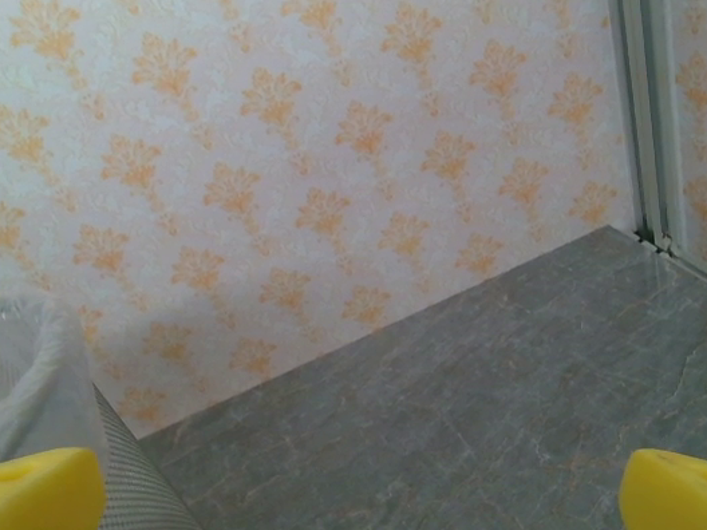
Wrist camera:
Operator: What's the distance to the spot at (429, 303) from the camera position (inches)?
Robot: 24.2 inches
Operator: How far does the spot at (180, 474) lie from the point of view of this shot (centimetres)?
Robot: 53.7 centimetres
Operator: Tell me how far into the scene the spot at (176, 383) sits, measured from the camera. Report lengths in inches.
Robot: 23.6 inches
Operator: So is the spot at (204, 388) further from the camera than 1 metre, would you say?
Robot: no
